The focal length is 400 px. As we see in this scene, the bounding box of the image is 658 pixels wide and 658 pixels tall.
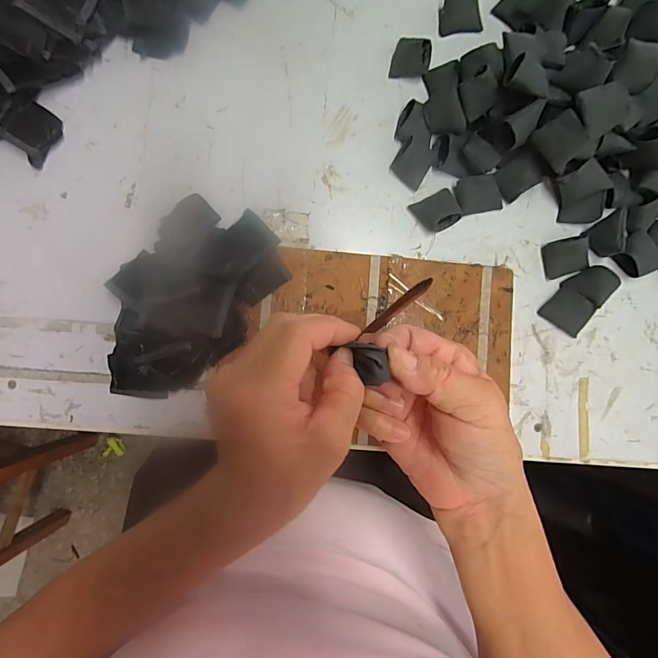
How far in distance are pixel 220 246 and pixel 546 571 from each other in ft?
1.069

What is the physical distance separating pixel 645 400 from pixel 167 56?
0.585 m

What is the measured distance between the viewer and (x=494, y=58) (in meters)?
0.389

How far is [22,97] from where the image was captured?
1.228 ft

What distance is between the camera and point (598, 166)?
1.300 ft

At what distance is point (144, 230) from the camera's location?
0.379 metres

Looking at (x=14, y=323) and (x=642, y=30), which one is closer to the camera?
(x=14, y=323)

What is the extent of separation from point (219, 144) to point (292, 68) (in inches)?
4.43

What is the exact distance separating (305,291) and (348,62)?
0.817ft

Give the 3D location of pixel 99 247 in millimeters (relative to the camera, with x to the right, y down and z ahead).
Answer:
(-219, -78, 373)

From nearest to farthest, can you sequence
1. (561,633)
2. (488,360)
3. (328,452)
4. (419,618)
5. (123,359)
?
(328,452) < (561,633) < (419,618) < (123,359) < (488,360)

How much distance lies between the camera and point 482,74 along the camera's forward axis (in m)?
0.372

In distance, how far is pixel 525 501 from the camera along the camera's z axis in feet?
0.722

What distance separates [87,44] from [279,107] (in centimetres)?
18.7

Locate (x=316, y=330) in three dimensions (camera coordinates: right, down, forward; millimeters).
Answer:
(-6, 1, 181)

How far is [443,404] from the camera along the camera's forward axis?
20.4 centimetres

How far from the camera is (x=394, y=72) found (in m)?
0.425

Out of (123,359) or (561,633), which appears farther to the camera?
(123,359)

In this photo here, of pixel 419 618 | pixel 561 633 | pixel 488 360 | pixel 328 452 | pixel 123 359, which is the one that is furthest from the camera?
pixel 488 360

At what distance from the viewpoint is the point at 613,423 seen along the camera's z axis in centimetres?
40.5

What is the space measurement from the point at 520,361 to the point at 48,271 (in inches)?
18.16

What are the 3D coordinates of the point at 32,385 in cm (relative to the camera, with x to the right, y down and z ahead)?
(-27.5, 5.2, 35.9)

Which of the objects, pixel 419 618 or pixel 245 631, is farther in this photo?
pixel 419 618
